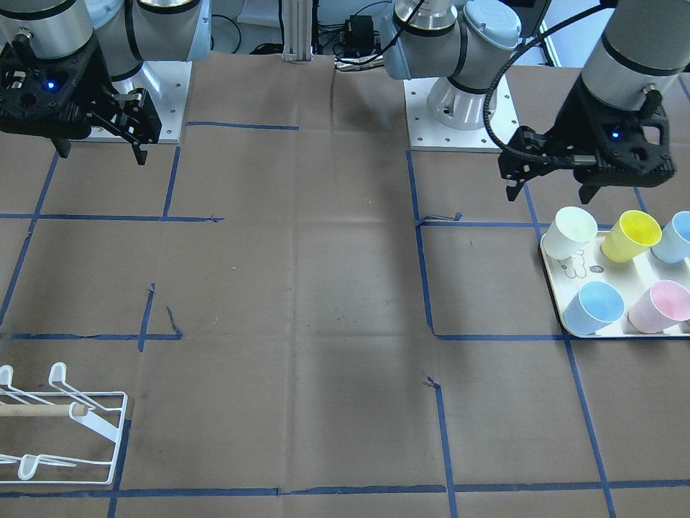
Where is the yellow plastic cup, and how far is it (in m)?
(633, 232), 0.933 m
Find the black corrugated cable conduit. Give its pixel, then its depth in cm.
(509, 152), 55.6 cm
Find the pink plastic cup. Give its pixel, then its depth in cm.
(667, 303), 87.4 cm
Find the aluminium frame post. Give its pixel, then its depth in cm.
(297, 14), 109.0 cm
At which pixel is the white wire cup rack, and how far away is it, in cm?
(57, 450), 74.8 cm
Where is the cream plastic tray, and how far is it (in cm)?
(630, 276), 94.2 cm
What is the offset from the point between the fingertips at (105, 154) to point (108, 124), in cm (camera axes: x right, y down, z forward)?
3.5, -1.7, -7.0
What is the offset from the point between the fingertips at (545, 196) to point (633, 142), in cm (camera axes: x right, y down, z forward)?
5.7, -4.5, -8.6
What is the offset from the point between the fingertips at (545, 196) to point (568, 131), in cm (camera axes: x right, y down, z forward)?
-2.7, -5.0, -11.6
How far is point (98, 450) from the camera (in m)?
0.75
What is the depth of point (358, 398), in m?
0.81
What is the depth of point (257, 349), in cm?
83.9
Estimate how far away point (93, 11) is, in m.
0.88
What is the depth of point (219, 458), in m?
0.75
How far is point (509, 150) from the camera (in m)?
0.56
